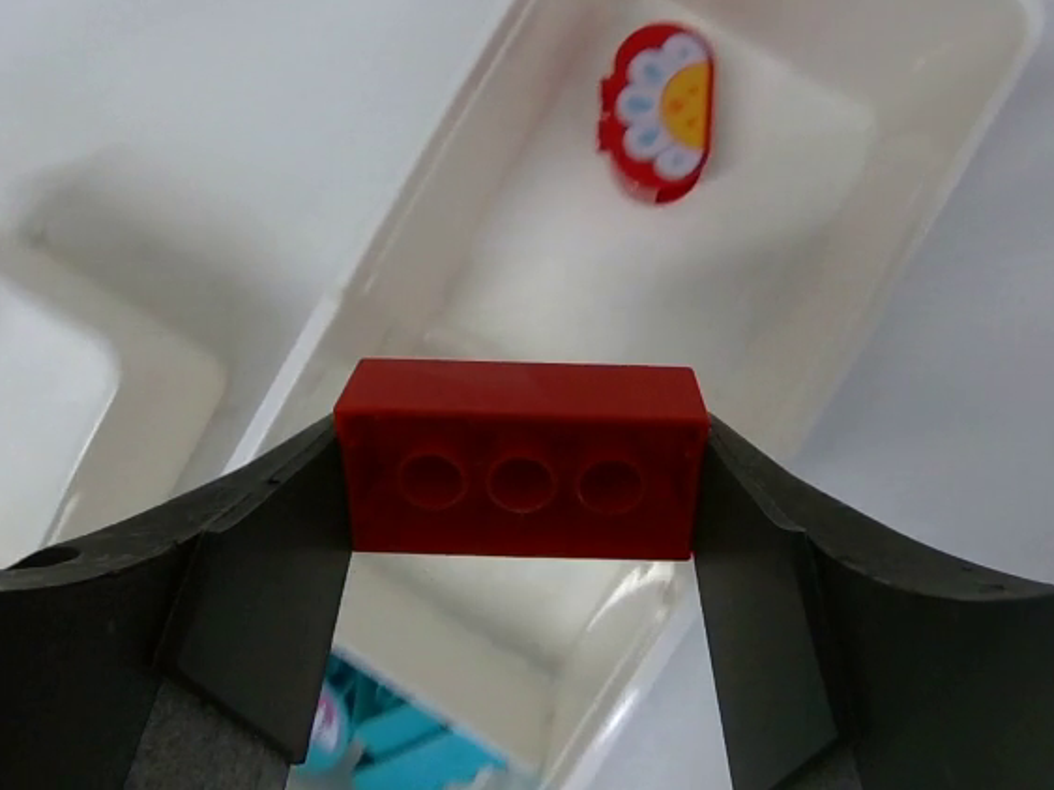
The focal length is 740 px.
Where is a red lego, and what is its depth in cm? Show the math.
Location: (470, 457)
Edge pixels: (344, 454), (699, 464)
Span in pixels = sqrt((699 - 344)^2 + (464 - 454)^2) = 355 px
Actual span: about 6.2 cm
Depth = focal length * actual span / span in pixels = 740 * 6.2 / 355 = 12.9 cm
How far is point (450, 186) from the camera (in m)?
0.252
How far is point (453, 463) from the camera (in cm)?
12.2
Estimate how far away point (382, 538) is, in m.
0.132
